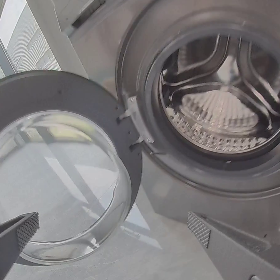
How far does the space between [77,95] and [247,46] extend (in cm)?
49.1

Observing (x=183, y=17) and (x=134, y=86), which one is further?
(x=134, y=86)

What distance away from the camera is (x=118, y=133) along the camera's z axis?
36.3cm

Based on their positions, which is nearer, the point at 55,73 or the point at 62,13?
the point at 55,73

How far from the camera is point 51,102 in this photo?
0.262 m

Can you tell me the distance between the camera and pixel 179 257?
1.651 ft

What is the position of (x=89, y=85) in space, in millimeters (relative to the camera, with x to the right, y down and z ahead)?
(-100, -111, 306)

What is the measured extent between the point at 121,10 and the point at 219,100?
44.1 centimetres

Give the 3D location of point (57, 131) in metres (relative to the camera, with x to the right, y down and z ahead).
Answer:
(-0.158, -0.017, 0.284)

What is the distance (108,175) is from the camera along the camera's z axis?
36.3 cm

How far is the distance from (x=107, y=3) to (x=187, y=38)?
167mm

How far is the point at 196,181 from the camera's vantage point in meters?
0.415

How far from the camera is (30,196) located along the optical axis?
268 mm

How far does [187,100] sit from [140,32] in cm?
39.5

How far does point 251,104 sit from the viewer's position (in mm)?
491

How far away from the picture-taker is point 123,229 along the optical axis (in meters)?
0.678

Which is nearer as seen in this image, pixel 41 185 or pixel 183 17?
pixel 183 17

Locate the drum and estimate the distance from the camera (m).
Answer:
[225, 106], 0.537 m
